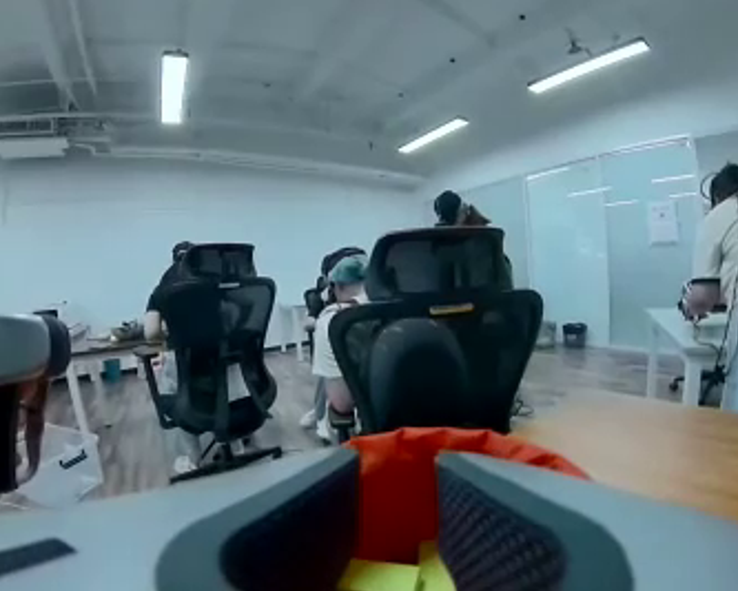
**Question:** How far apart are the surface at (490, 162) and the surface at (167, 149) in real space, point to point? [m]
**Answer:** 4.48 meters

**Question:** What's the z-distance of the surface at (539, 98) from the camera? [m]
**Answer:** 3.74 meters

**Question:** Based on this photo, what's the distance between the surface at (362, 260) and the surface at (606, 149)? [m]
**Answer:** 3.79 meters

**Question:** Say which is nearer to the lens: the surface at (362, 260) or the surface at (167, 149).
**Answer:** the surface at (362, 260)

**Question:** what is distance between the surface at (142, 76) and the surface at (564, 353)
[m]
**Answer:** 6.06 meters

